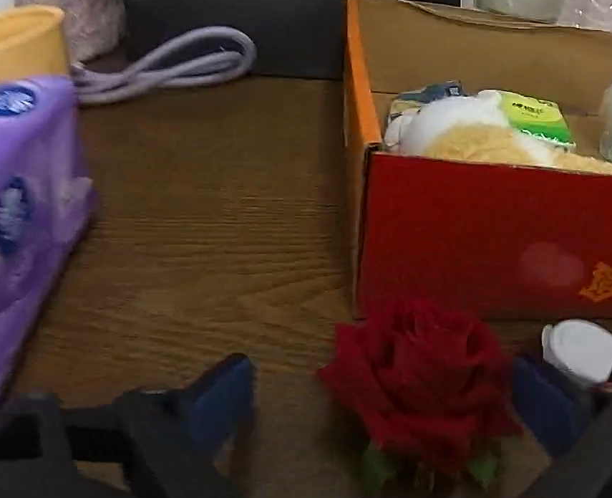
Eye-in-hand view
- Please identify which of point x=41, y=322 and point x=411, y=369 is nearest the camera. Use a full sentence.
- Measured from the camera, the closer of point x=41, y=322 and point x=411, y=369 is point x=411, y=369.
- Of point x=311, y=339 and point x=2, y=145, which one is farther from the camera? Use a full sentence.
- Seen from the camera, of point x=2, y=145 and point x=311, y=339 the further one is point x=311, y=339.
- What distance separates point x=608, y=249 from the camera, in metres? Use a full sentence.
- The camera sees point x=608, y=249 at a depth of 0.168 m.
